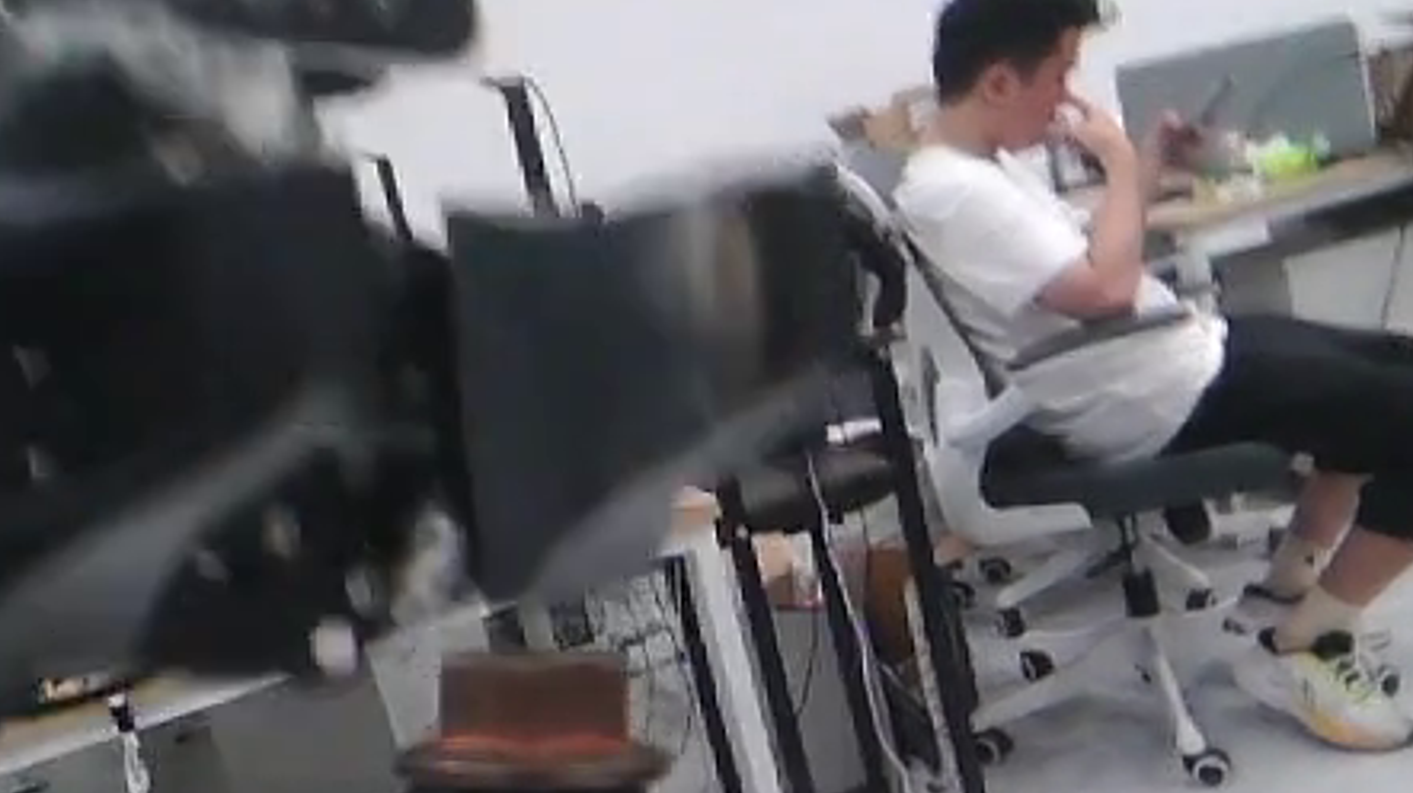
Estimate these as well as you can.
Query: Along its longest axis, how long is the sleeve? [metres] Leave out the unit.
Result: 0.23
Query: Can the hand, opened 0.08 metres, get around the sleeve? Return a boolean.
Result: False
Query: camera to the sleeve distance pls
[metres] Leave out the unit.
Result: 2.24
